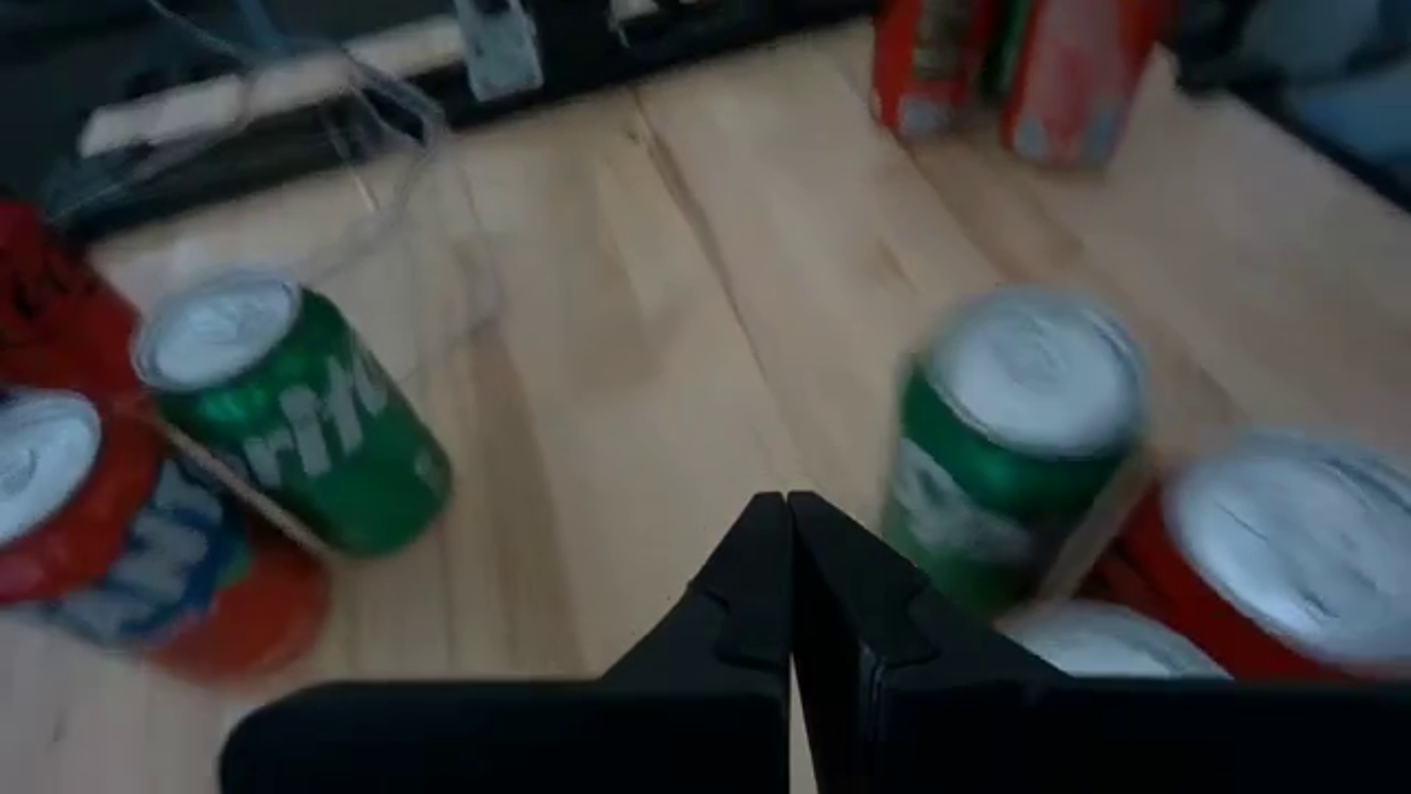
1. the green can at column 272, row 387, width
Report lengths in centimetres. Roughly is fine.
6 centimetres
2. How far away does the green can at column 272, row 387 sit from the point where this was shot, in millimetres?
228 millimetres
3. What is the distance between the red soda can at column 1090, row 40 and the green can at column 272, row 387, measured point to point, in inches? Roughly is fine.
15 inches
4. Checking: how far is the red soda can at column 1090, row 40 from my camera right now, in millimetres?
344 millimetres
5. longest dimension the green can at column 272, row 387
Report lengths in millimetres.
128 millimetres
